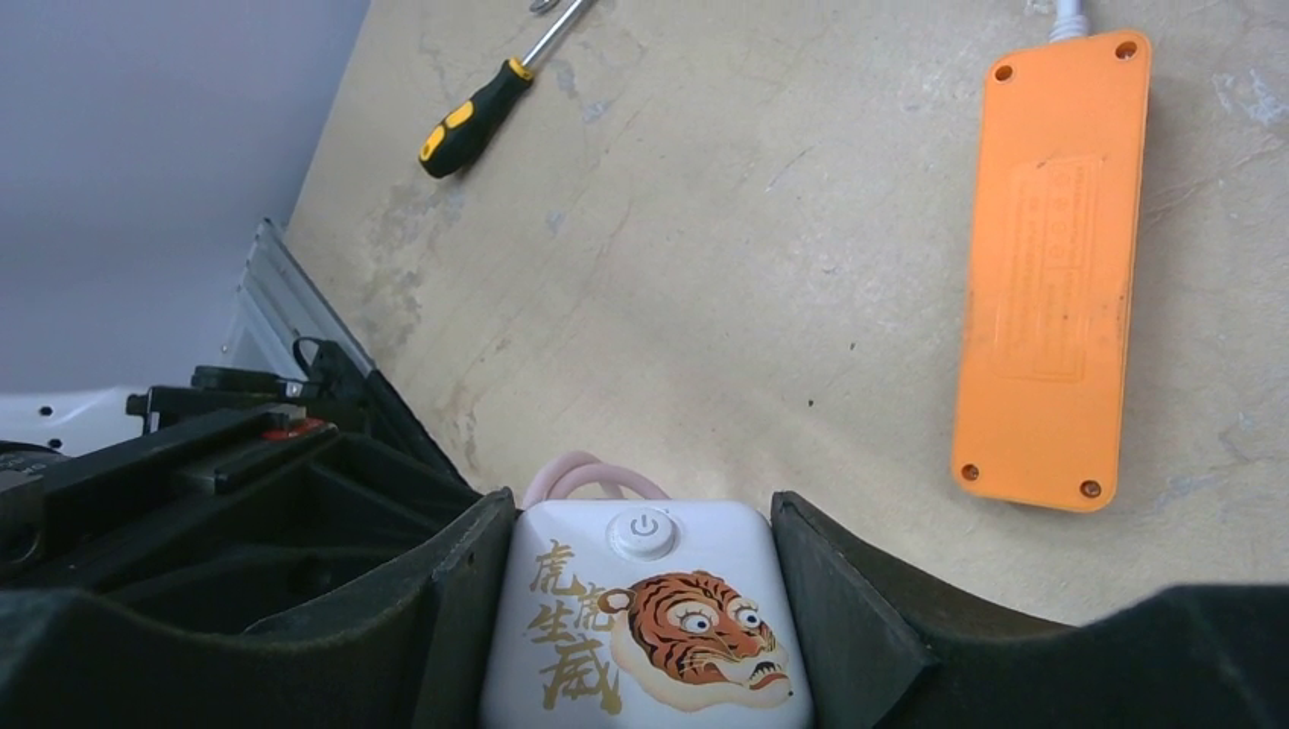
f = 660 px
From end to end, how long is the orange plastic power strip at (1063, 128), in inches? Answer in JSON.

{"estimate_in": 6.2}

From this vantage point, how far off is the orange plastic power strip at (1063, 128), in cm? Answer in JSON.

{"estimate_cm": 22.3}

